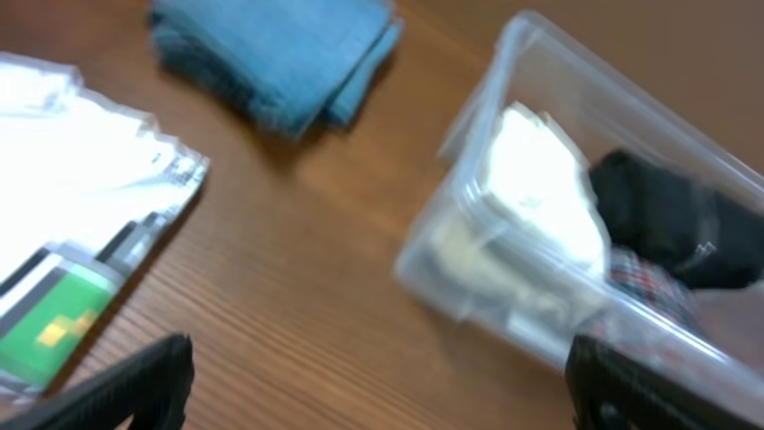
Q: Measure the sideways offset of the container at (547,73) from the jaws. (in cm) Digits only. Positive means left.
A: -16.6
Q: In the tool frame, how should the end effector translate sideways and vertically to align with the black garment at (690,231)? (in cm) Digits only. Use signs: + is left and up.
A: (-28.8, -9.9)
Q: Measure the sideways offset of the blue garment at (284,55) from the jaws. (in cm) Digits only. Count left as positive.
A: 8.7
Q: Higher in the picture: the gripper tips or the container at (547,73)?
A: the container at (547,73)
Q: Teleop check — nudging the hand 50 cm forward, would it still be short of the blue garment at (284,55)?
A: no
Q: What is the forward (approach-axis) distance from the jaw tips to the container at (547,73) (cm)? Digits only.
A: 34.4
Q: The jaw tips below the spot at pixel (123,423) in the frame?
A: no
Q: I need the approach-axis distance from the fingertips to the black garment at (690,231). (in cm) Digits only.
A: 24.7
